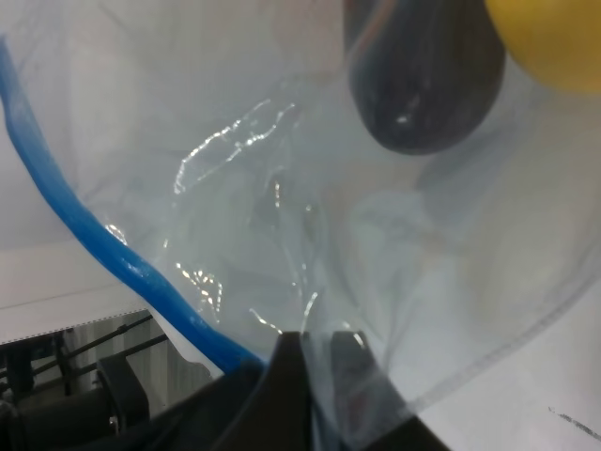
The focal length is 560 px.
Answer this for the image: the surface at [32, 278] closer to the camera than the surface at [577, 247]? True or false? False.
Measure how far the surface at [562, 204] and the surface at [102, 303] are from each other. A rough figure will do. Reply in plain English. Roughly 1367 mm.
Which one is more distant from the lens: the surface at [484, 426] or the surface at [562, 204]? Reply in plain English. The surface at [484, 426] is the more distant one.
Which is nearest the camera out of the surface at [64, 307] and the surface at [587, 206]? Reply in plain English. It's the surface at [587, 206].
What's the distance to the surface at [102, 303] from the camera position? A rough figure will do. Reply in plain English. It's 1427 mm away.
